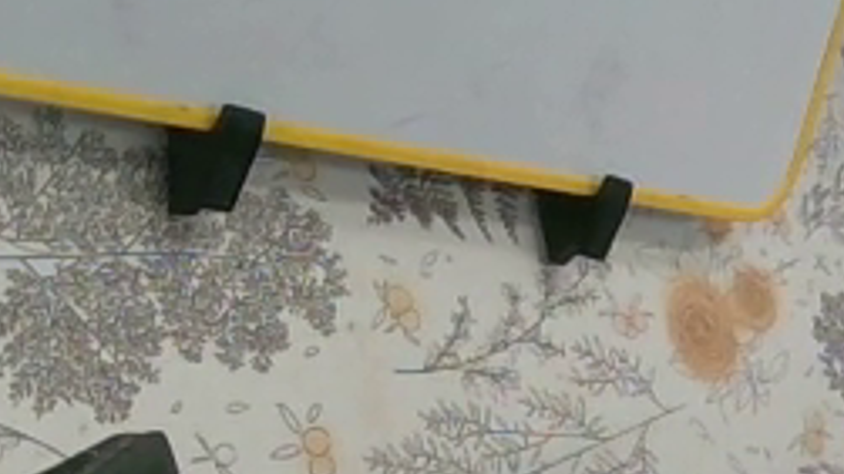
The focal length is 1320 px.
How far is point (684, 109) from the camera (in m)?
0.50
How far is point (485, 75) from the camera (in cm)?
43.1
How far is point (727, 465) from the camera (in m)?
0.53
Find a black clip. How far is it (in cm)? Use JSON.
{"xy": [206, 159], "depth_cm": 37.5}
